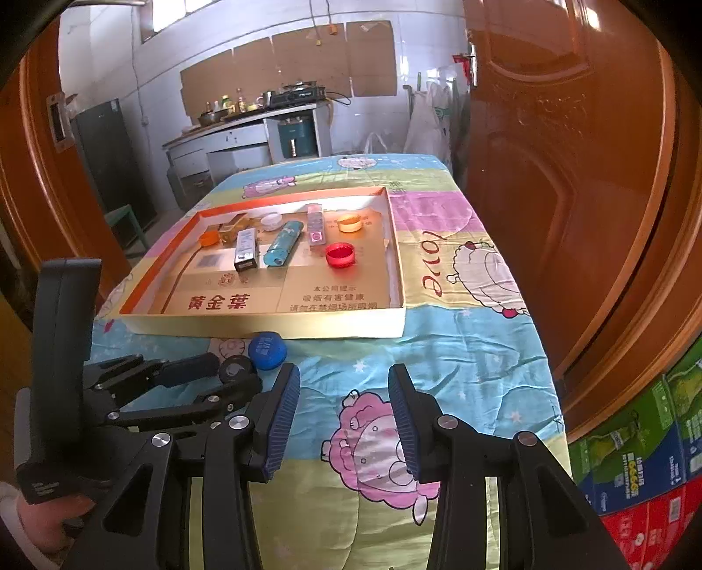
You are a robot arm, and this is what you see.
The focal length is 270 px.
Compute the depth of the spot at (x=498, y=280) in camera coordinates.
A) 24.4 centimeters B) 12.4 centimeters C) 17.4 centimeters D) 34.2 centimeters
A
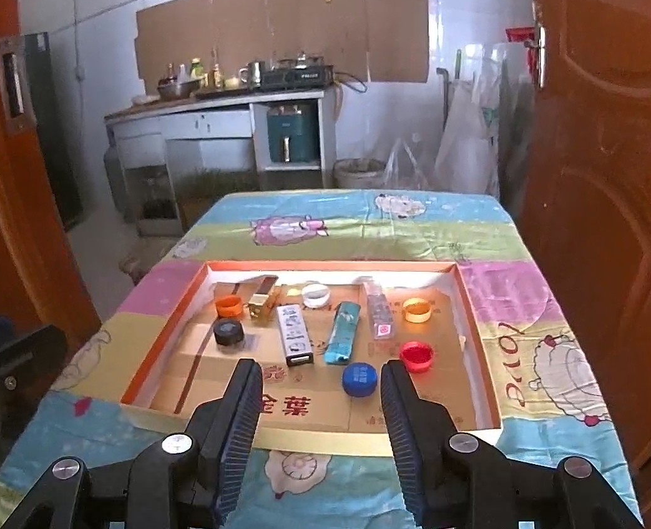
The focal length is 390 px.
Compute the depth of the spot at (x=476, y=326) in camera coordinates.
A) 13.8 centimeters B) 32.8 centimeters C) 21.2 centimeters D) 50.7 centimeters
B
